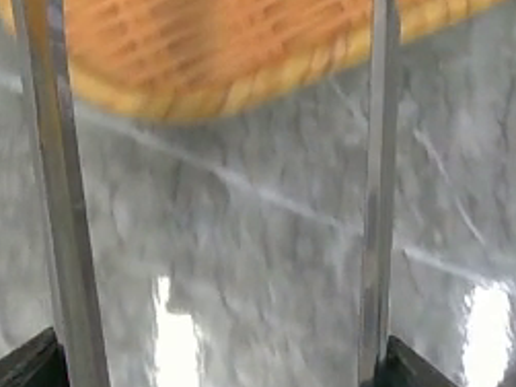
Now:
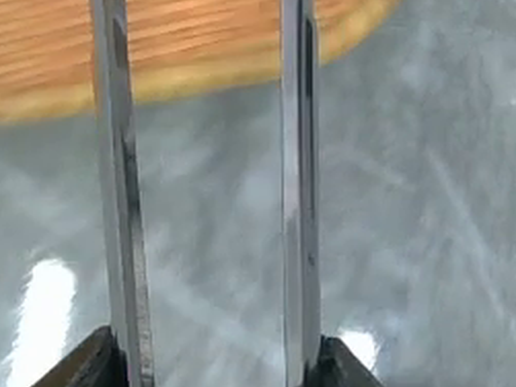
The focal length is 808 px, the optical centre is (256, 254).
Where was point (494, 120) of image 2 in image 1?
out of view
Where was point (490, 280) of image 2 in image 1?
out of view
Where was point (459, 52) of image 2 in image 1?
out of view
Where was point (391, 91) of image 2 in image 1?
out of view
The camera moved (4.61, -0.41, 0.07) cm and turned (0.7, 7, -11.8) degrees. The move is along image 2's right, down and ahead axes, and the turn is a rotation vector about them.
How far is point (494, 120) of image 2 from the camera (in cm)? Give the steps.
Same point in image 1: out of view, so can't triangulate
Depth by eye ≈ 28.8 cm
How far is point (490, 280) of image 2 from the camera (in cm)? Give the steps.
Same point in image 1: out of view, so can't triangulate
Depth by eye ≈ 29.5 cm
